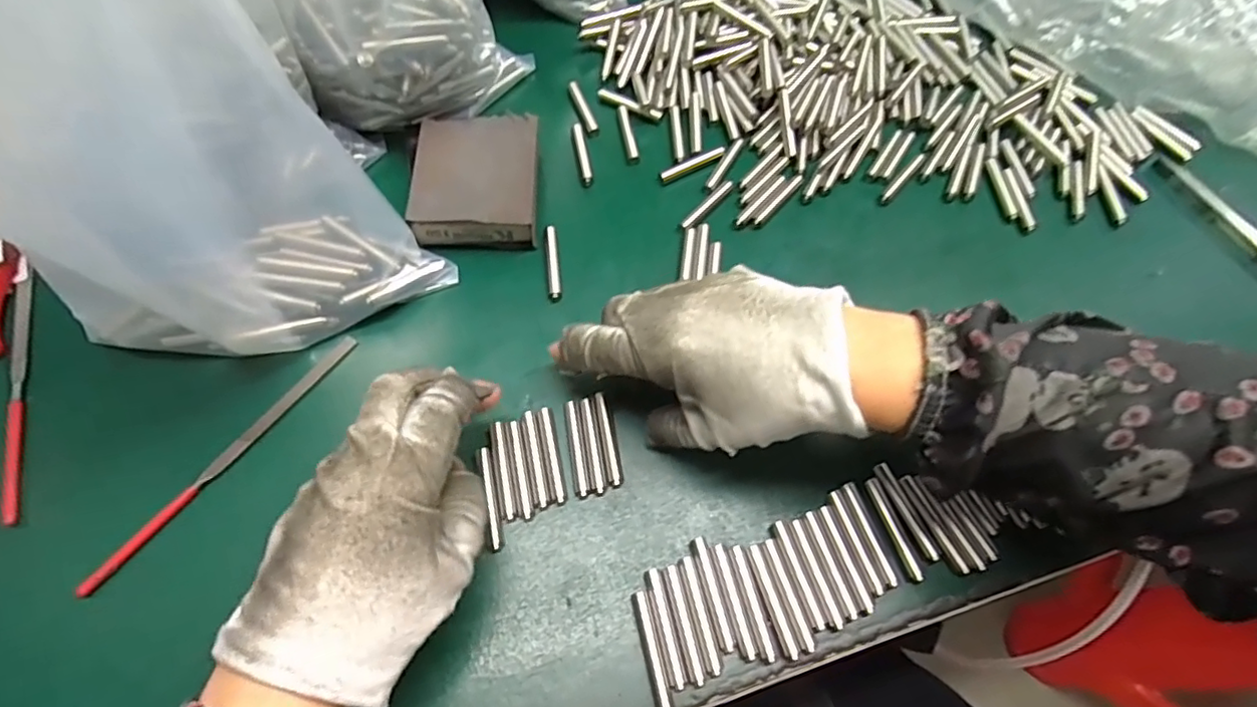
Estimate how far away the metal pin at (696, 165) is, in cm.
39.0
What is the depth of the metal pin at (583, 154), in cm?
39.2
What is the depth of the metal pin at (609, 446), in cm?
30.2
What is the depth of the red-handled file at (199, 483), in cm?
29.3
